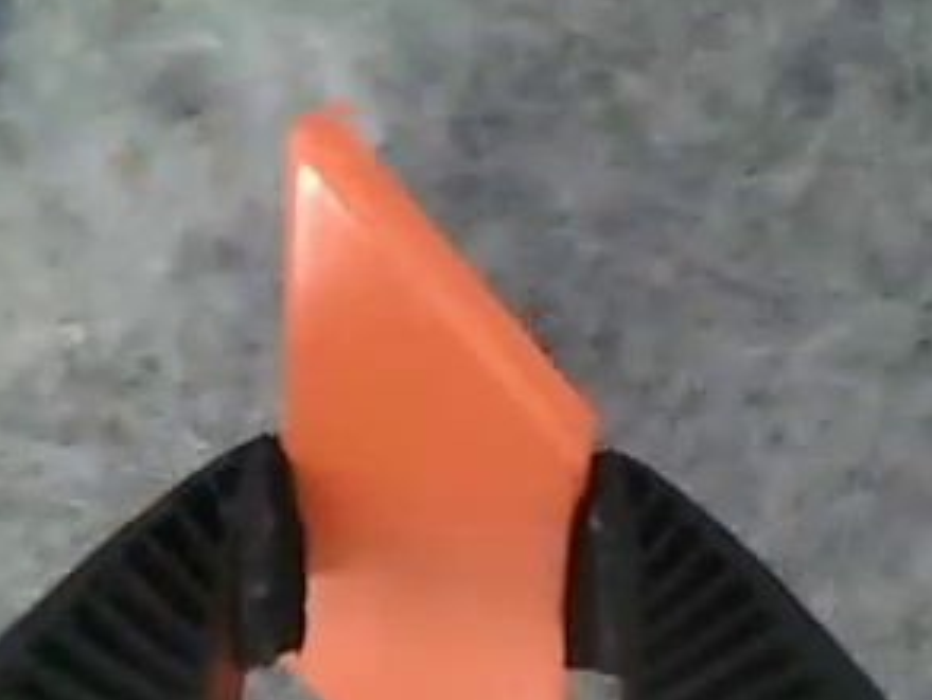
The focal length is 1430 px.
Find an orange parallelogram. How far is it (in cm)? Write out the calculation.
Location: (437, 440)
Edge pixels: (301, 507), (571, 514)
Apparent span = sqrt((571 - 301)^2 + (514 - 507)^2) = 270 px
True span ≈ 2.4 cm
Distance from the camera = focal length * true span / apparent span = 1430 * 2.4 / 270 = 12.7 cm
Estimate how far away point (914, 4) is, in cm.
14.1
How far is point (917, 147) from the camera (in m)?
0.146
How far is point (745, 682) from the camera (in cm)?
10.0
